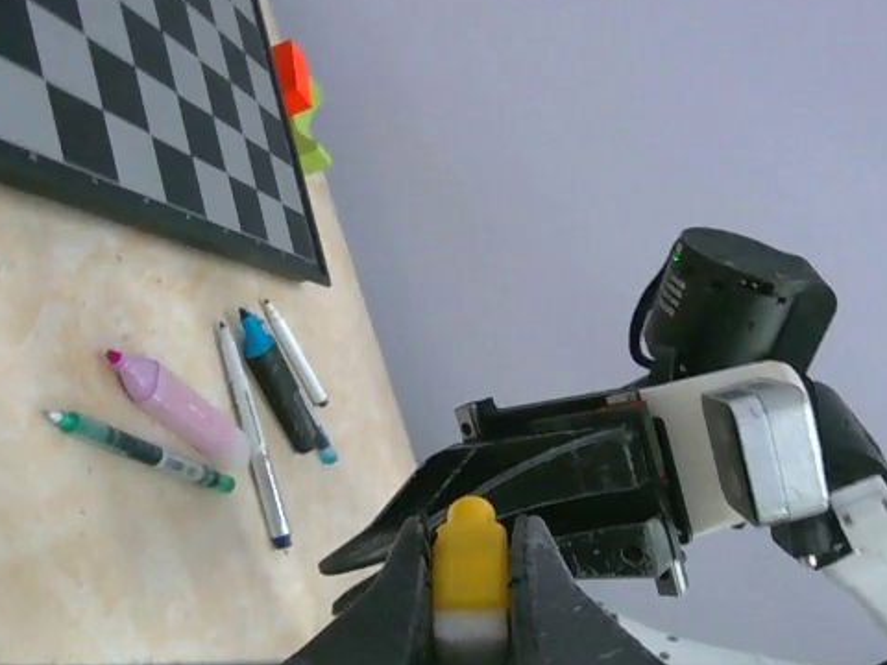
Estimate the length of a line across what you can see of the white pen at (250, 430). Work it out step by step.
True span ≈ 13.2 cm
Edge pixels: (220, 321), (283, 547)
Apparent span = √((283 - 220)² + (547 - 321)²) = 235 px
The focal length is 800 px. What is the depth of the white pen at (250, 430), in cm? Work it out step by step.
Distance = focal length × true span / apparent span = 800 × 13.2 / 235 = 44.9 cm
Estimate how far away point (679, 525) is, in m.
0.297
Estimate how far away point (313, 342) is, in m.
0.580
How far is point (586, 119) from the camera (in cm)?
71.3
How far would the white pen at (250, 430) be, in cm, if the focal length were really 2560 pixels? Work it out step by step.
Distance = focal length × true span / apparent span = 2560 × 13.2 / 235 = 143.8 cm
